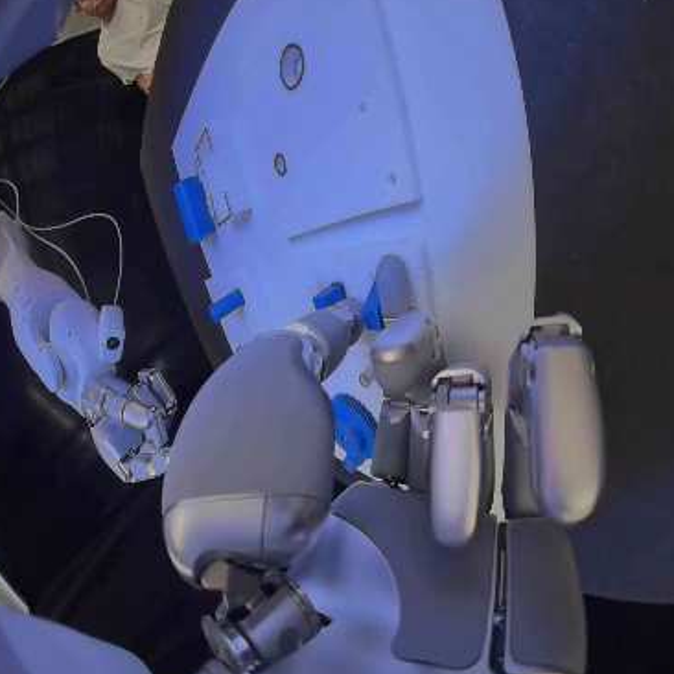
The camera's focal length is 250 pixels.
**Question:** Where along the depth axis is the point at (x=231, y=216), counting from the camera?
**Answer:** about 19.5cm

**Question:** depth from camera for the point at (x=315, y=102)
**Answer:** about 11.5cm

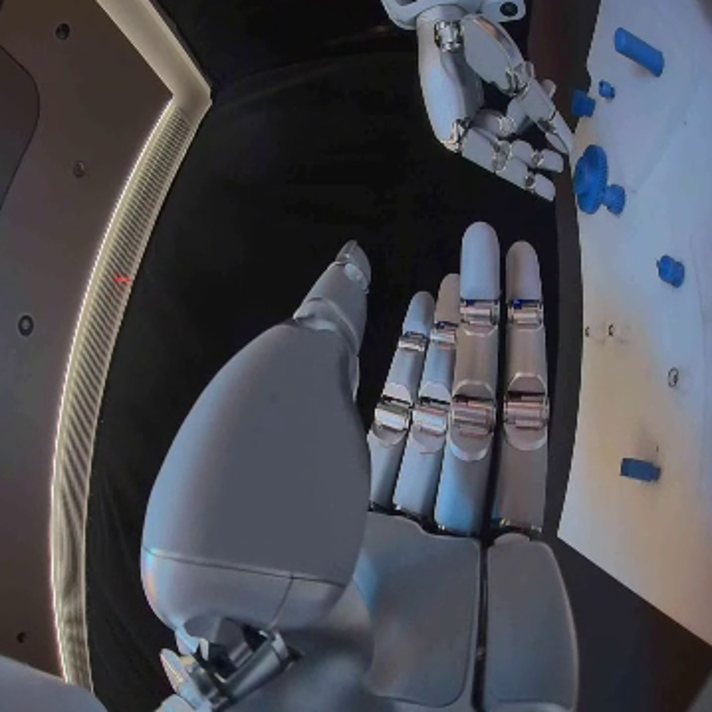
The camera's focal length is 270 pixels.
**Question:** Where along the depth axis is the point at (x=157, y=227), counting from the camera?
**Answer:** about 97.6cm

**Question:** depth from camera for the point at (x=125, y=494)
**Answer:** about 72.5cm

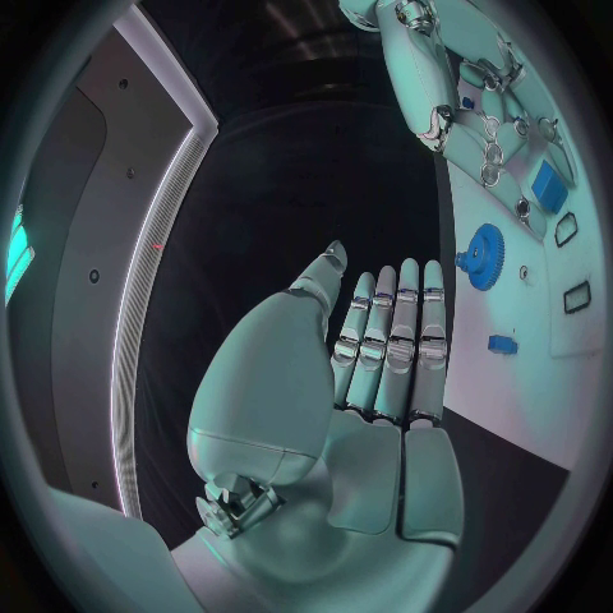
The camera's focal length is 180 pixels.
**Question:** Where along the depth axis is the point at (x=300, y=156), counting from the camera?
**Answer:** about 73.8cm

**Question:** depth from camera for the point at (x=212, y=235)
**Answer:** about 79.7cm

